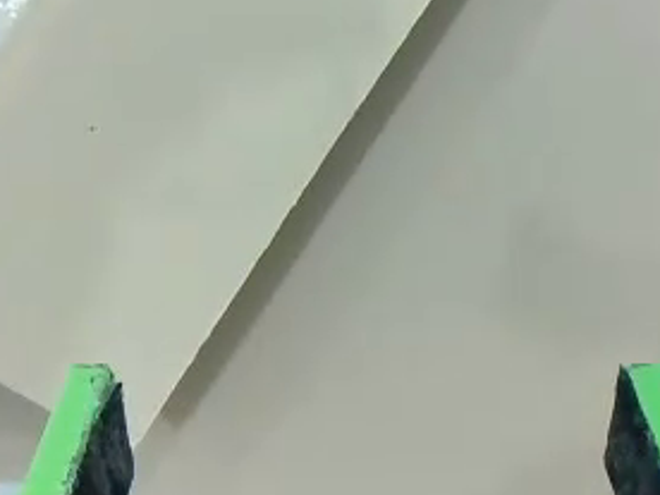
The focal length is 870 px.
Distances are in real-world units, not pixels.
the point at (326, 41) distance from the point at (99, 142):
9.7 cm
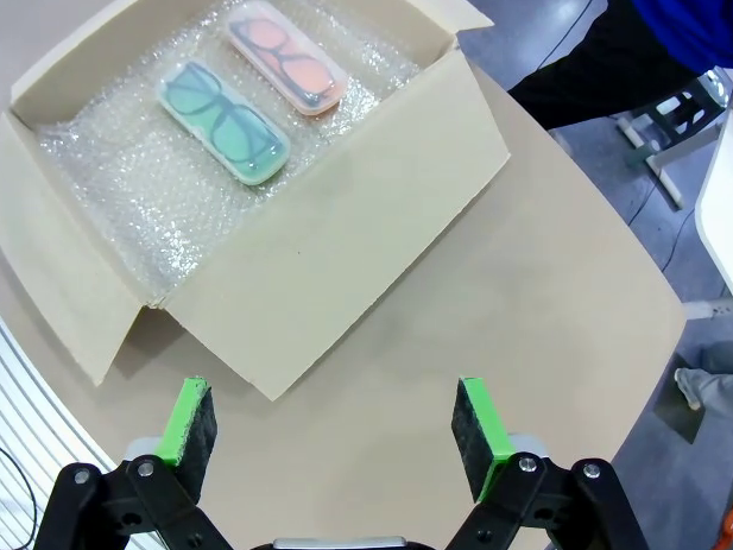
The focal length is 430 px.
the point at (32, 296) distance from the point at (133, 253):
11.5 cm
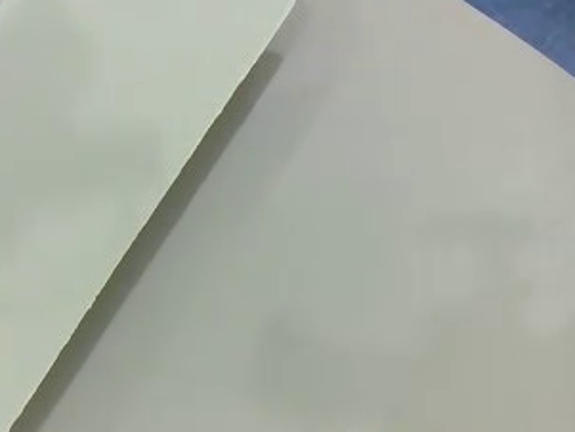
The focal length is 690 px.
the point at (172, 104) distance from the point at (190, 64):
2.4 cm
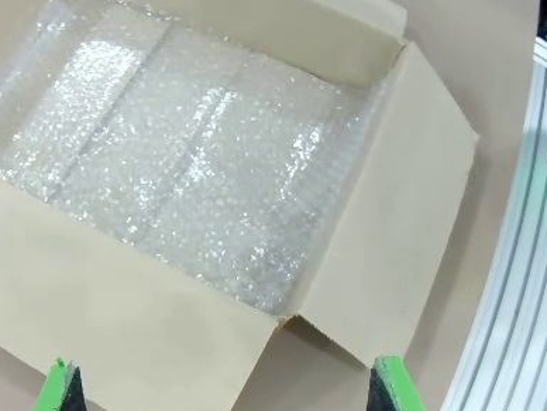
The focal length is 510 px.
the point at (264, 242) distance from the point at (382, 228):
10.5 cm
